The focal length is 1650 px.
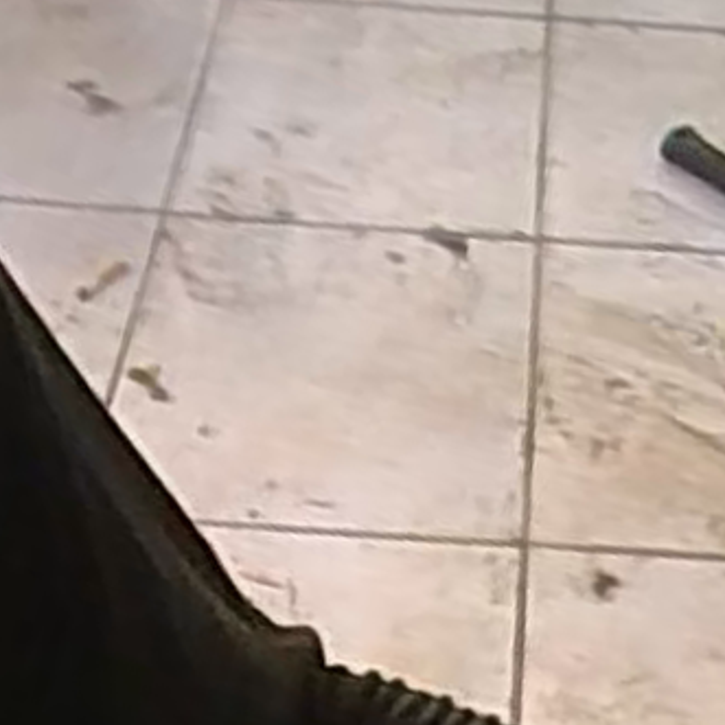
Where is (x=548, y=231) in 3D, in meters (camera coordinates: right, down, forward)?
(0.159, -0.112, 1.399)

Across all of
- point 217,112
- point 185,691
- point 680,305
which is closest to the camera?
point 185,691

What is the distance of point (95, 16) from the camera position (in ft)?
5.342

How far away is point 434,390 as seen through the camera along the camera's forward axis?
4.099ft

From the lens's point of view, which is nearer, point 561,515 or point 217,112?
point 561,515

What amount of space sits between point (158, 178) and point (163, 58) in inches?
8.20

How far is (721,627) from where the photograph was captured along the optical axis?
1109mm

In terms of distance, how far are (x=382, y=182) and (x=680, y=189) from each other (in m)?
0.259

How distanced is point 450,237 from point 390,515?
0.960 feet

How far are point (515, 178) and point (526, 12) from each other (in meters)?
0.245

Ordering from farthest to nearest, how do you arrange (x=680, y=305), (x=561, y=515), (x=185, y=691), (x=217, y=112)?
1. (x=217, y=112)
2. (x=680, y=305)
3. (x=561, y=515)
4. (x=185, y=691)

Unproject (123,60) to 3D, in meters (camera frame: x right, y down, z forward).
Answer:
(-0.227, -0.289, 1.593)

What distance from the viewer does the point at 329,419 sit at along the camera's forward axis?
122.6 centimetres

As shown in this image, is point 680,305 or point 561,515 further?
point 680,305

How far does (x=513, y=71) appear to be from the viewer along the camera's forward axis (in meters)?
1.528

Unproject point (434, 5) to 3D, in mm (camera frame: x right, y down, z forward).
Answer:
(70, -351, 1608)

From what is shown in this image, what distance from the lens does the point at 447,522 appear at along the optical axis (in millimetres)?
1169

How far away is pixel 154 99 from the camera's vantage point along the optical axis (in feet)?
5.034

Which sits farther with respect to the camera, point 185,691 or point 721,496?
point 721,496

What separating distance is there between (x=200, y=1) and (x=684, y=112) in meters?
0.489

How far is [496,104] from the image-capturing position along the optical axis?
4.946ft

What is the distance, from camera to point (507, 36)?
1.553 meters

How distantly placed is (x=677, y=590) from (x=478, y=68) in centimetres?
60.6
